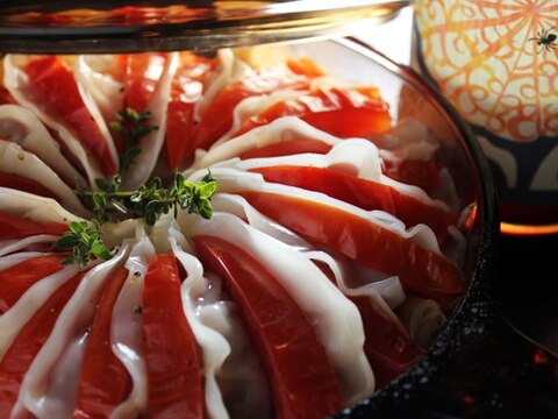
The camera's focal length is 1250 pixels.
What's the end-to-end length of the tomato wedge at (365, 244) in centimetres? 6.9 cm
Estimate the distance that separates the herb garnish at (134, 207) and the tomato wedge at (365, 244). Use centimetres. 7.2 cm
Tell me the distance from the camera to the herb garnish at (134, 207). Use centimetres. 37.7 cm
